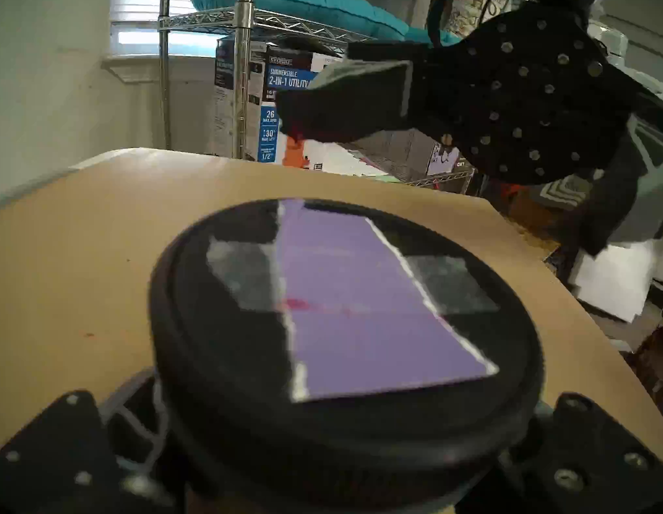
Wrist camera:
Measured from the camera, the surface at (228, 173) is 34 centimeters away.
Of the surface at (78, 4) and the surface at (102, 228), the one nearer the lens is the surface at (102, 228).
Between the surface at (268, 128) and the surface at (407, 13), the distance is 123 centimeters.
A string stretched from the surface at (629, 374) to the surface at (78, 4) would measure 115 centimeters.
The surface at (536, 284) is at a depth of 24 centimeters.
Looking at the surface at (629, 374) and the surface at (268, 128), what sits nearer the lens is the surface at (629, 374).
